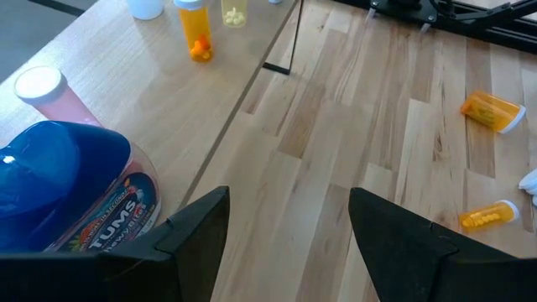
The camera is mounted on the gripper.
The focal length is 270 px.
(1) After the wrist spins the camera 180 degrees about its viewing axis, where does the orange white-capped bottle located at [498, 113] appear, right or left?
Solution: left
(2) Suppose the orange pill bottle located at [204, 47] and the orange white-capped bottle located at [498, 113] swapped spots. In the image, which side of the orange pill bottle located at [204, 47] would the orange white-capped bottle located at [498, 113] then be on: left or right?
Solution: left
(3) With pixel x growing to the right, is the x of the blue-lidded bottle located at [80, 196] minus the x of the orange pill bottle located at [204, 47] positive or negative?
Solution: negative
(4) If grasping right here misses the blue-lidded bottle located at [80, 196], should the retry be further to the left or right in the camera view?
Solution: left
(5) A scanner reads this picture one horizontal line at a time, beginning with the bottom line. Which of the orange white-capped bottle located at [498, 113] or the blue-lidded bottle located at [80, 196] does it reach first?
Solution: the blue-lidded bottle
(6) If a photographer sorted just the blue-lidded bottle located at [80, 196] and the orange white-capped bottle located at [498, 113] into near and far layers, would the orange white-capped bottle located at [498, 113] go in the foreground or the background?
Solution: the background
